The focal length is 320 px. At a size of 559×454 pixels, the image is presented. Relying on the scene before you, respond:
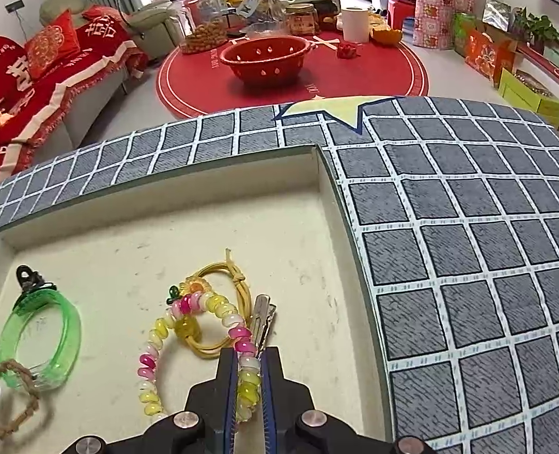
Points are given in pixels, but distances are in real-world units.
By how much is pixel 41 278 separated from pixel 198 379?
0.150m

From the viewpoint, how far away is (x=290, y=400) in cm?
7.9

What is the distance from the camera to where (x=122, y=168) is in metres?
0.281

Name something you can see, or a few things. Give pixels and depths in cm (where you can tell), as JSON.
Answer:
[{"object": "silver hair clip", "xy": [263, 313], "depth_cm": 15.2}, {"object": "brown braided bracelet", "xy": [17, 409]}, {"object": "shallow cream tray", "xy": [161, 229], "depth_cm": 21.2}, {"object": "yellow cord ornament", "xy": [229, 276]}, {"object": "round red low table", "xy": [350, 80], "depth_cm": 58.8}, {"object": "green bangle", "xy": [67, 323]}]

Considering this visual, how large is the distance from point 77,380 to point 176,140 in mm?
234

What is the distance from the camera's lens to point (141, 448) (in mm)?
53

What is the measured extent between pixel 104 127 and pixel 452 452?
1.994m

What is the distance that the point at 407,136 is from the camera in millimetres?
255

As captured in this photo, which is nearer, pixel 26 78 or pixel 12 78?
pixel 12 78

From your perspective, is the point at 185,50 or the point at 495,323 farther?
the point at 185,50

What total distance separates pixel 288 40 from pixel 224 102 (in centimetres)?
21.5

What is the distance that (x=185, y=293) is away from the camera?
162 mm

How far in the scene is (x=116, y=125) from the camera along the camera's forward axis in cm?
159.2

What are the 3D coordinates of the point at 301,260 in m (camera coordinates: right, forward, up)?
(0.013, 0.183, -0.019)

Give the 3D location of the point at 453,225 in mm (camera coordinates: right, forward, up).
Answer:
(116, 190, 5)

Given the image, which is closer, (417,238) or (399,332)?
(399,332)

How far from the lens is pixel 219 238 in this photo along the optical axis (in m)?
0.200

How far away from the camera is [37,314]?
17.8 cm
